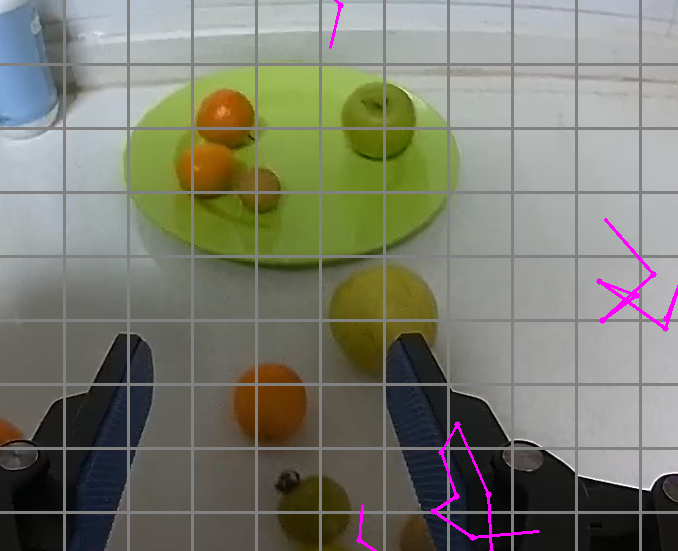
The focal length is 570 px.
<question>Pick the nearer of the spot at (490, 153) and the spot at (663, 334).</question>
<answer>spot at (663, 334)</answer>
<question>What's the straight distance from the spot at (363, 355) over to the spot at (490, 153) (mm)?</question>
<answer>218</answer>
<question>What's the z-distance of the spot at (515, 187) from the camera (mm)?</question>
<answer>378</answer>
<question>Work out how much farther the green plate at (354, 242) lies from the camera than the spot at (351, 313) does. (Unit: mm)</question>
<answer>60</answer>
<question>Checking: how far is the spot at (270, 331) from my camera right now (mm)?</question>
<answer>289</answer>
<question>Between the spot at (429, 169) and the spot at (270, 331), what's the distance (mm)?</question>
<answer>150</answer>
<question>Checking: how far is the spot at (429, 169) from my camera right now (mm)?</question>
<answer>358</answer>
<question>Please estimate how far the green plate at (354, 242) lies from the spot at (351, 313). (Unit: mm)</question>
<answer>70</answer>
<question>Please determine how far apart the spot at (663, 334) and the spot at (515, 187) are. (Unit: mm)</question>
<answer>145</answer>
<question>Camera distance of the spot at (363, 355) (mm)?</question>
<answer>255</answer>
